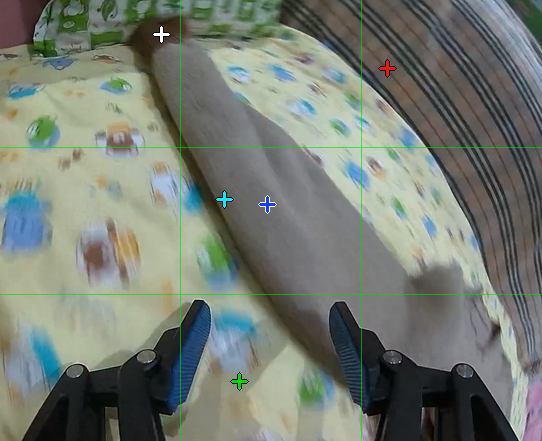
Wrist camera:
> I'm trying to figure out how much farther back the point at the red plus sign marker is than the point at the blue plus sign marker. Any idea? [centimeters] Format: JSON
{"result_cm": 18.5}
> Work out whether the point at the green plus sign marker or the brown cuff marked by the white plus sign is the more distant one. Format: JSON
{"result": "brown cuff marked by the white plus sign"}
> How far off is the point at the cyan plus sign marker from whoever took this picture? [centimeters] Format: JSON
{"result_cm": 14.1}
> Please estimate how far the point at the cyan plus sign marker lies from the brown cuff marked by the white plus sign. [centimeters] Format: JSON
{"result_cm": 17.5}
